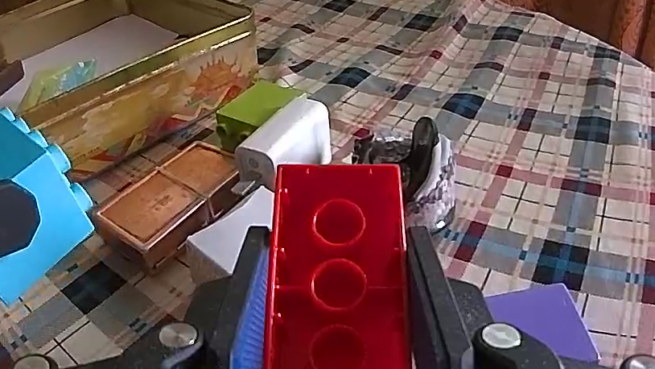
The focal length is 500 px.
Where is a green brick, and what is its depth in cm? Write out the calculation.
Pixel: (252, 113)
Opposite edges: (217, 135), (280, 85)
Size in pixels = √((280 - 217)² + (135 - 85)²) = 80 px
Actual size ≈ 4.3 cm
Depth = focal length × actual size / size in pixels = 500 × 4.3 / 80 = 26.9 cm
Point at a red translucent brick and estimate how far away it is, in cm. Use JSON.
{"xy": [338, 284], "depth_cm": 10.9}
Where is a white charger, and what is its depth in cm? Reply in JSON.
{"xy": [284, 143], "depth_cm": 21.4}
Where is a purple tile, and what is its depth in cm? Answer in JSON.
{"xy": [541, 320], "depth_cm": 14.2}
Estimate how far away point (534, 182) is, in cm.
23.1
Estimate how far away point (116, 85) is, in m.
0.24
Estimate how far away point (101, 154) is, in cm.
24.8
